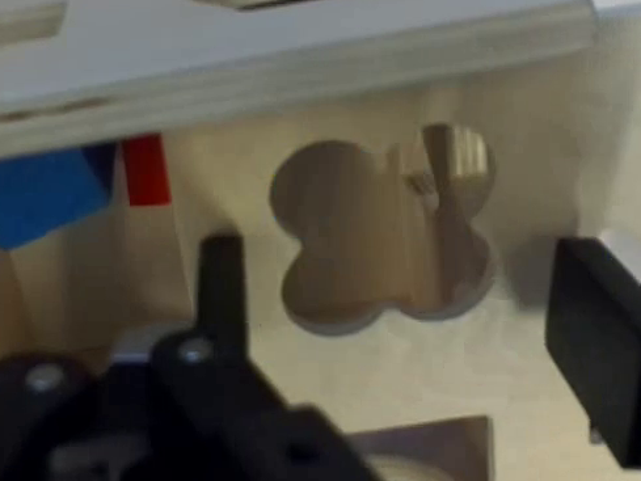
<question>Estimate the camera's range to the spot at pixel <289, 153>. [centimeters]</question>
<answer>15.7 cm</answer>
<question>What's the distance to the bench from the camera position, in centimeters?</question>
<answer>not in this picture</answer>
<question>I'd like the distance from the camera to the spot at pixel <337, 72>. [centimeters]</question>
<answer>14.2 cm</answer>
